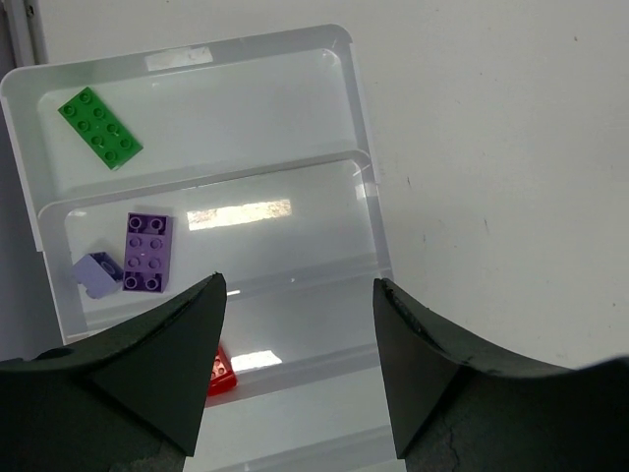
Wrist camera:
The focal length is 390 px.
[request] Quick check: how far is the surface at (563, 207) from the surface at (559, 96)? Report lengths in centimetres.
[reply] Approx. 11.0 cm
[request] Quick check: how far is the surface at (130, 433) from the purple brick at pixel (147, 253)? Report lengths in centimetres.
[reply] Approx. 25.4 cm
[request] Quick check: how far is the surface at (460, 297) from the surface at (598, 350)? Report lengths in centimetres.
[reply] Approx. 16.0 cm
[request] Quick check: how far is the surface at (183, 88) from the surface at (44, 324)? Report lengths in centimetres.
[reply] Approx. 23.3 cm
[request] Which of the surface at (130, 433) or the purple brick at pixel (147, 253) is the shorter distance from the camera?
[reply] The surface at (130, 433)
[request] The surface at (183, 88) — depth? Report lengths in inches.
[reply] Approx. 13.0 in
